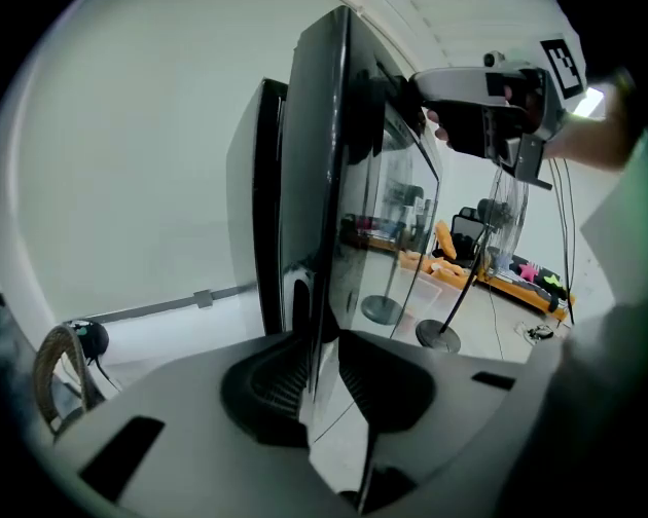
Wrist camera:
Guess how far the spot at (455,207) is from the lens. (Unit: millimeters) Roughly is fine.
Depth: 1841 millimeters.

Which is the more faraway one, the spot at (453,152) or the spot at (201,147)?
Probably the spot at (453,152).

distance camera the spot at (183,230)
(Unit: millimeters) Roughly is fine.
Depth: 486 millimeters.

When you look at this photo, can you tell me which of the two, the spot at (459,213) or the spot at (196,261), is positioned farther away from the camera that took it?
The spot at (459,213), I'd say.

